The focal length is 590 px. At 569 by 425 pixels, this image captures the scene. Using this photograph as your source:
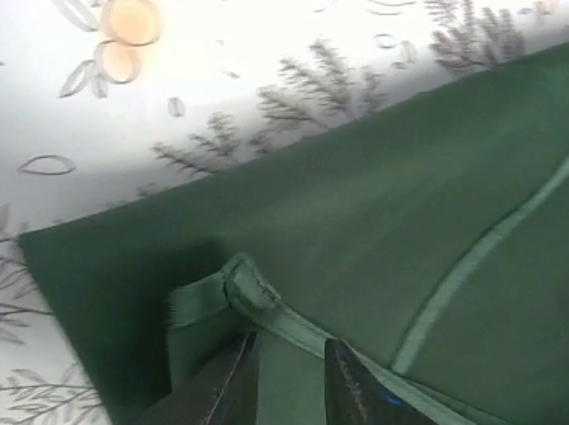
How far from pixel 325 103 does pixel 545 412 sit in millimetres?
187

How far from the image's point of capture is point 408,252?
185 millimetres

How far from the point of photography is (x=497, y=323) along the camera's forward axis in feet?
0.738

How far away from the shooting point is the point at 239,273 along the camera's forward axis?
0.147 m

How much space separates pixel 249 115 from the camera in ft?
0.524

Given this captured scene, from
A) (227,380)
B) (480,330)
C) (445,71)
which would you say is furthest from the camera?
(480,330)

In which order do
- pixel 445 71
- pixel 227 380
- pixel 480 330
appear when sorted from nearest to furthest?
pixel 227 380 < pixel 445 71 < pixel 480 330

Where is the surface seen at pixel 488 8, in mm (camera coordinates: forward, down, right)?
(184, -61, 61)

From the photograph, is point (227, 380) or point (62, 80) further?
point (62, 80)

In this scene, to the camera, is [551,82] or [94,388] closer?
[94,388]

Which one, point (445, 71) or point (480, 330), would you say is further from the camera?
point (480, 330)

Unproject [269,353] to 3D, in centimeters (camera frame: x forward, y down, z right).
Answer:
(17.3, 4.2, -0.4)

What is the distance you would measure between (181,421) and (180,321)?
63 mm

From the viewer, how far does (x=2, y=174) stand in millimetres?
137

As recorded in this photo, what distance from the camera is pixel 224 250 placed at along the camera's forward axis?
0.489 ft

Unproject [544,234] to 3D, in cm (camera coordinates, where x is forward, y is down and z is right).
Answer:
(21.7, 0.8, 9.6)

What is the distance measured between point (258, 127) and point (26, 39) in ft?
0.193

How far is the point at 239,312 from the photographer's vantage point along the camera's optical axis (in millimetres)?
155

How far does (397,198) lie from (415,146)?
15mm

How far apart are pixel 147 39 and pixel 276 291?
0.073 metres

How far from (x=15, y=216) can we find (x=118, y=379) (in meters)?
0.049

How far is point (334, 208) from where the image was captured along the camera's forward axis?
6.25 inches

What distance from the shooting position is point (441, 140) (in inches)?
6.48
